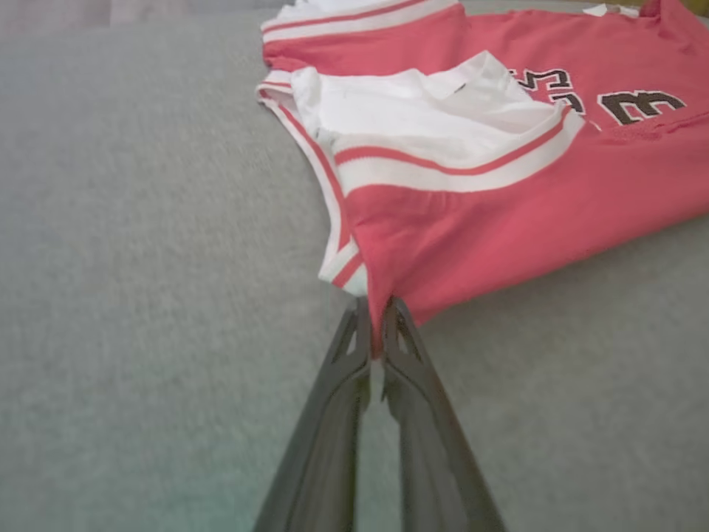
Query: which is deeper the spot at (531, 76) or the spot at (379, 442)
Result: the spot at (531, 76)
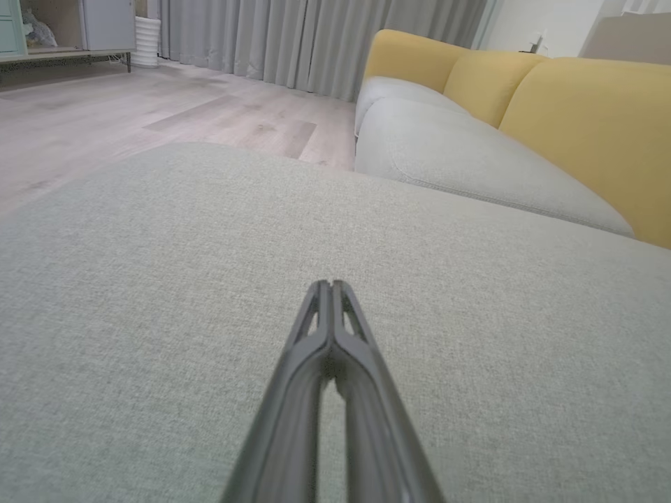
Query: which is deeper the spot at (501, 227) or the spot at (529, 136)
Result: the spot at (529, 136)
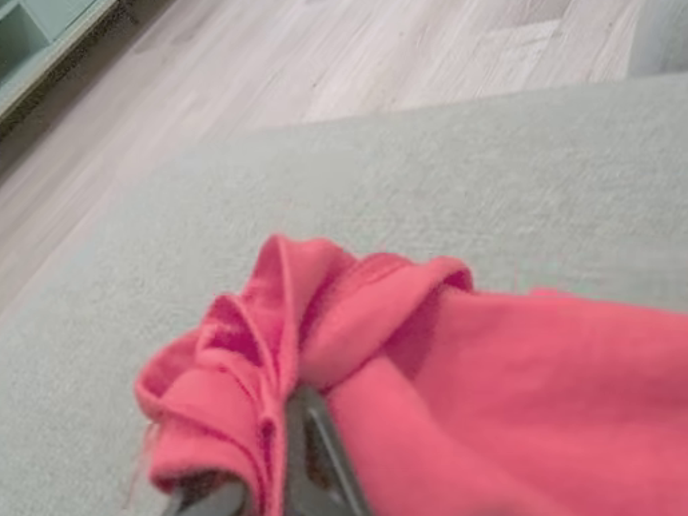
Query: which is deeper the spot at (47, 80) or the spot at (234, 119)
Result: the spot at (47, 80)
